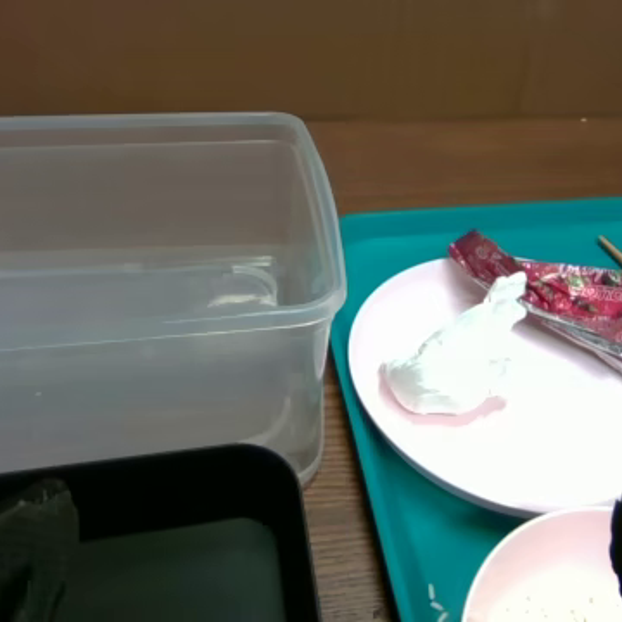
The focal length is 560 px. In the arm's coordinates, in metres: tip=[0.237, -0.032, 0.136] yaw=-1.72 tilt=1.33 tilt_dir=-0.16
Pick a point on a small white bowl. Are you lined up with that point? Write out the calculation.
Small white bowl: at (546, 577)
Where the gripper would land if lowered straight down: below the picture
Gap right in the picture ≈ 0.078 m
Gap up in the picture ≈ 0.040 m
Picture right, in the arm's axes = (cos(yaw), sin(yaw)) = (cos(-1.72), sin(-1.72)) = (-0.149, -0.989)
Picture up, in the arm's axes = (-sin(yaw), cos(yaw)) = (0.989, -0.149)
Move = gap right × picture right + gap up × picture up = 0.078 × (-0.149, -0.989) + 0.040 × (0.989, -0.149) = (0.028, -0.083) m
Target = tip + move = (0.237, -0.032) + (0.028, -0.083) = (0.265, -0.115) m
Distance to move = √(0.028² + (-0.083)²) = 0.088 m
Lined up (within 0.02 m)? 0.088 ≥ 0.02, so no
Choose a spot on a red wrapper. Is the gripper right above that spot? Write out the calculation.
Red wrapper: at (609, 308)
Where the gripper would land if lowered straight down: below the picture
Gap right in the picture ≈ 0.153 m
Gap up in the picture ≈ 0.190 m
Picture right, in the arm's axes = (cos(yaw), sin(yaw)) = (cos(-1.72), sin(-1.72)) = (-0.149, -0.989)
Picture up, in the arm's axes = (-sin(yaw), cos(yaw)) = (0.989, -0.149)
Move = gap right × picture right + gap up × picture up = 0.153 × (-0.149, -0.989) + 0.190 × (0.989, -0.149) = (0.165, -0.180) m
Target = tip + move = (0.237, -0.032) + (0.165, -0.180) = (0.402, -0.212) m
Distance to move = √(0.165² + (-0.180)²) = 0.244 m
Lined up (within 0.02 m)? 0.244 ≥ 0.02, so no
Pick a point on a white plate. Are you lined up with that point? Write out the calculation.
White plate: at (581, 439)
Where the gripper would land if lowered straight down: below the picture
Gap right in the picture ≈ 0.125 m
Gap up in the picture ≈ 0.121 m
Picture right, in the arm's axes = (cos(yaw), sin(yaw)) = (cos(-1.72), sin(-1.72)) = (-0.149, -0.989)
Picture up, in the arm's axes = (-sin(yaw), cos(yaw)) = (0.989, -0.149)
Move = gap right × picture right + gap up × picture up = 0.125 × (-0.149, -0.989) + 0.121 × (0.989, -0.149) = (0.101, -0.142) m
Target = tip + move = (0.237, -0.032) + (0.101, -0.142) = (0.338, -0.174) m
Distance to move = √(0.101² + (-0.142)²) = 0.174 m
Lined up (within 0.02 m)? 0.174 ≥ 0.02, so no
